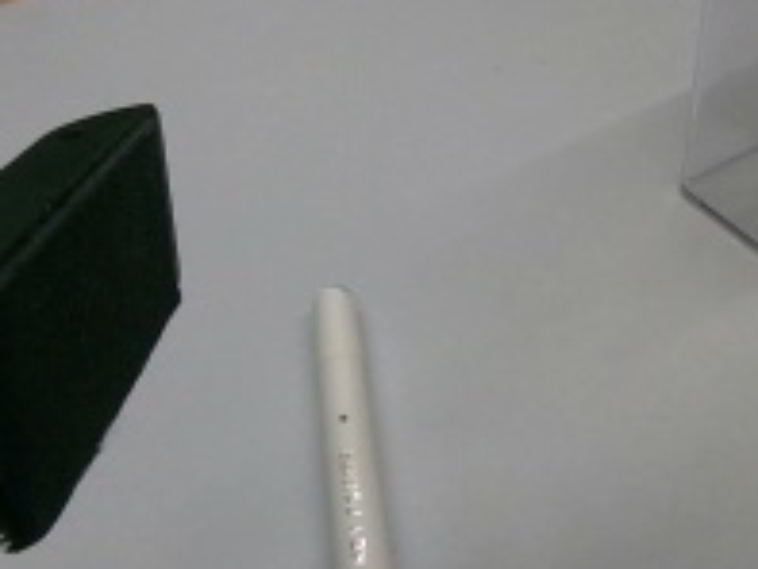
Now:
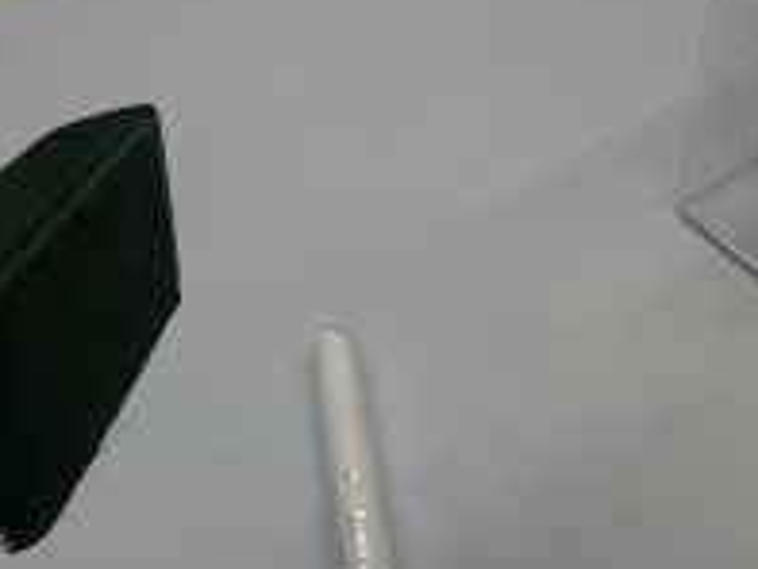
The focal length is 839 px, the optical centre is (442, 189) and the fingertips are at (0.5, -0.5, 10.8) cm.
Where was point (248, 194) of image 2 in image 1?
[257, 172]
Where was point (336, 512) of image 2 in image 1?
[329, 457]
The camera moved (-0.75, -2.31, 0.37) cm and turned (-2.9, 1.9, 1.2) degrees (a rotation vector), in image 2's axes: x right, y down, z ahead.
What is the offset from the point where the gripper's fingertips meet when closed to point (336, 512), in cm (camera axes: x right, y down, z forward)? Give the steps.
Match in image 1: (329, 457)
Lens distortion: small
Without the rotation = (329, 457) rotated by (2.9, -1.9, -1.2) degrees = (308, 415)
Shift in y = 415 - 512 = -97 px
Pixels from centre = 415 - 189 = 226 px
Depth = (focal length × move down - pixels from centre × move ahead) / shift = (839 × (-2.31) - 226 × 0.37) / (-97) = (-1938.09 - 83.62) / (-97) = -2021.71 / (-97) = 20.8 cm
Right of the camera = (x - centre x) × depth / focal length = (336 - 442) × 20.8 / 839 = -2.6 cm
Down from the camera = (y - centre y) × depth / focal length = (512 - 189) × 20.8 / 839 = 8.0 cm
Offset = (right, down, depth) - fingertips = (-2.6, 8.0, 20.8) - (0.5, -0.5, 10.8) = (-3.1, 8.5, 10.0) cm
Between the fingers? no
